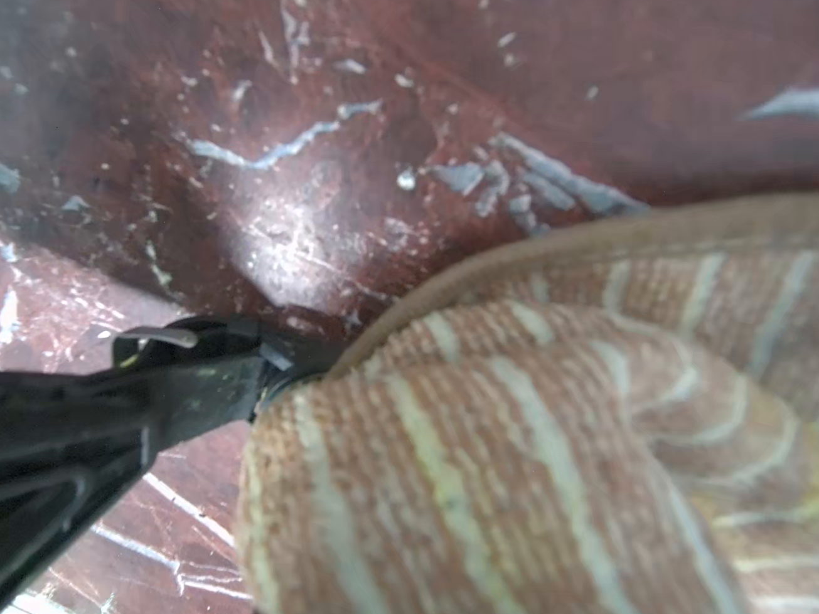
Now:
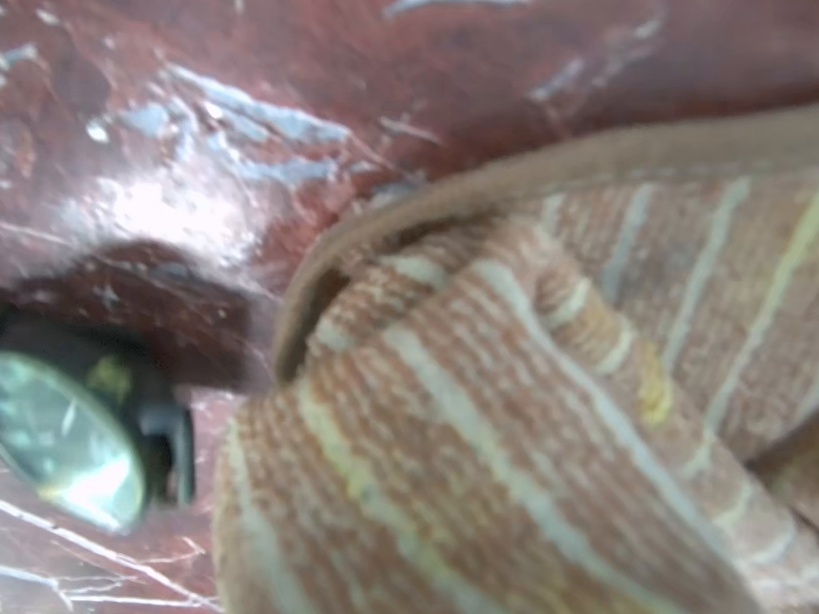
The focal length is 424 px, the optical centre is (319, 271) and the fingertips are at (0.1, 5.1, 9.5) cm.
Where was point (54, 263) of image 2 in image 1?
[313, 283]
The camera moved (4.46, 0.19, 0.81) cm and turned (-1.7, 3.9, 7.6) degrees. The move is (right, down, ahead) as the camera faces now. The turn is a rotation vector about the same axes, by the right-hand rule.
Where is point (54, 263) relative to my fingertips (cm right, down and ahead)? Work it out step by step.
In image 1: (313, 283)
Lens distortion: small
Without the rotation = (313, 283) rotated by (1.7, -3.9, -7.6) degrees = (285, 273)
Parallax in x = 285 - 54 = 231 px
Pixels from centre = 285 - 319 = -34 px
Depth = (focal length · move right - pixels from centre · move ahead) / parallax = (424 · 4.46 - (-34) · 0.81) / 231 = (1891.04 - (-27.54)) / 231 = 1918.58 / 231 = 8.3 cm
Right of the camera = (x - centre x) · depth / focal length = (54 - 319) · 8.3 / 424 = -5.2 cm
Down from the camera = (y - centre y) · depth / focal length = (263 - 271) · 8.3 / 424 = -0.2 cm
From the fingertips = (right, down, depth) - fingertips = (-5.2, -0.2, 8.3) - (0.1, 5.1, 9.5) = (-5.3, -5.3, -1.2) cm
Between the fingers? no
